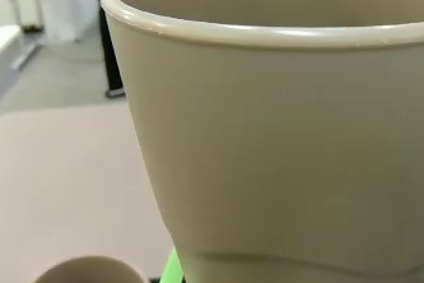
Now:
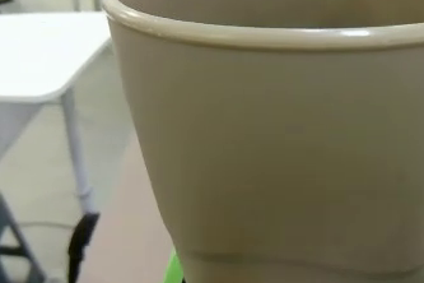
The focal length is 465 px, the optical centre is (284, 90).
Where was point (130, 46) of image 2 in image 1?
on the gripper
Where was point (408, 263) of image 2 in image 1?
on the gripper
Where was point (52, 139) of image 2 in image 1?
out of view
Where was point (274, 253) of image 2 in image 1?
on the gripper
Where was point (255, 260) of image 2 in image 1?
on the gripper
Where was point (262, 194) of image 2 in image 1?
on the gripper
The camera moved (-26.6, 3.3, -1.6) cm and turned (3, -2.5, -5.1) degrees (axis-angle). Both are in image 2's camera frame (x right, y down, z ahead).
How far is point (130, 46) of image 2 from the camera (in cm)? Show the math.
Match in image 1: it moves with the camera, so can't triangulate
Depth by eye ≈ 6.7 cm
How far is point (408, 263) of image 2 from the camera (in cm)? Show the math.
Match in image 1: it moves with the camera, so can't triangulate
Depth by eye ≈ 8.2 cm
